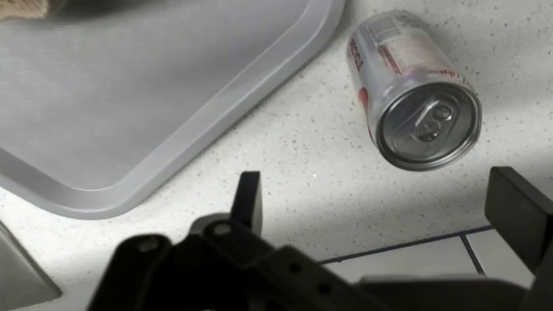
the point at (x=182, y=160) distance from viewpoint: 32.4 cm
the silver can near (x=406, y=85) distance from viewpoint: 19.7 cm
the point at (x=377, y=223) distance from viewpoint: 39.0 cm
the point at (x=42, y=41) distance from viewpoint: 28.2 cm
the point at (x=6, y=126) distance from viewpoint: 32.0 cm
